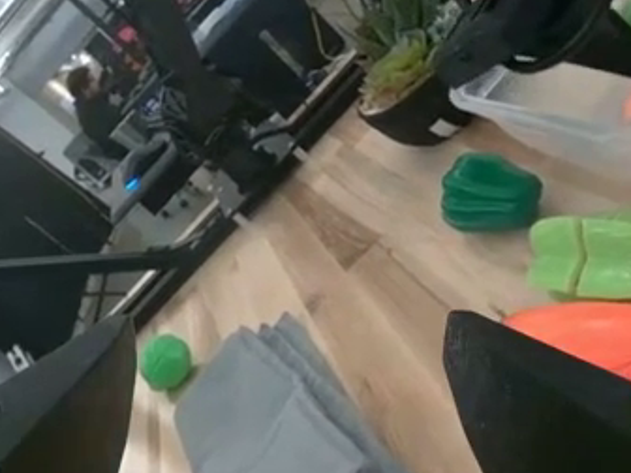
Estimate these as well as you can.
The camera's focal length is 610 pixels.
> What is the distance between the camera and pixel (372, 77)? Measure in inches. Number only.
19.9
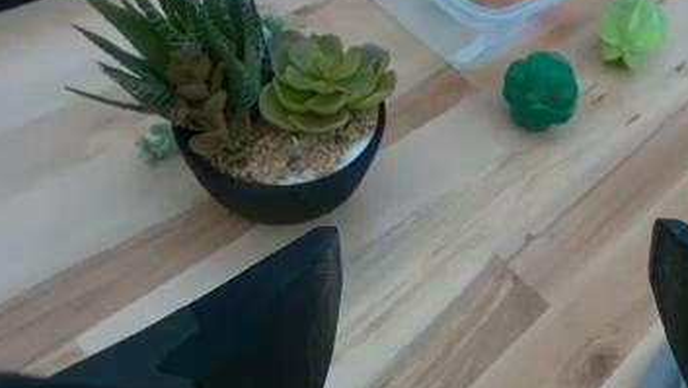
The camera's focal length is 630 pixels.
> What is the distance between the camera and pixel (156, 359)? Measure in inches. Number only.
2.6
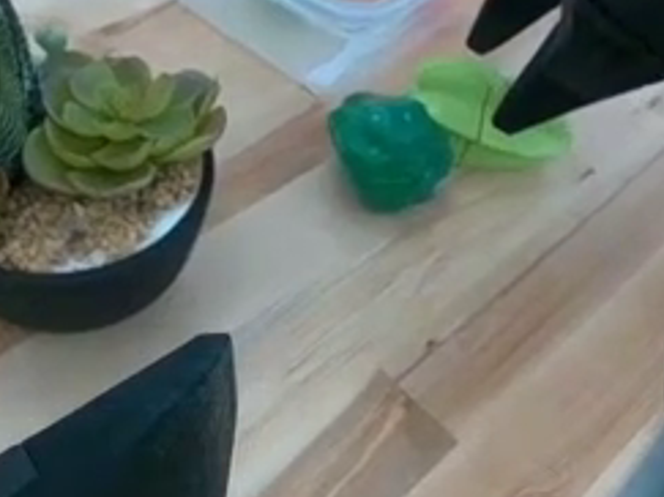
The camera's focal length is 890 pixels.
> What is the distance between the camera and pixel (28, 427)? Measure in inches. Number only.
12.0
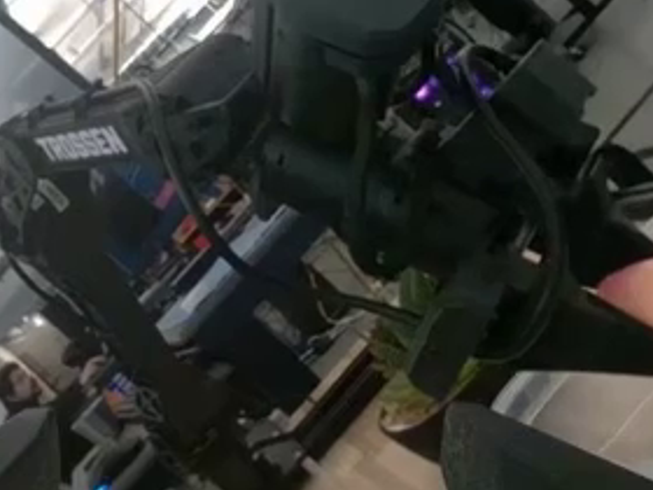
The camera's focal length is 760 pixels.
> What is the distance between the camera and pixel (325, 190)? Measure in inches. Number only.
14.5
